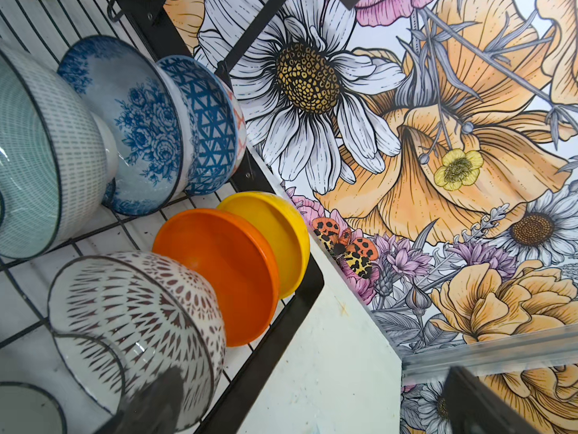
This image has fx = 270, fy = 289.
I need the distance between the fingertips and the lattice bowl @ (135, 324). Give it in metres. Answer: 0.183 meters.
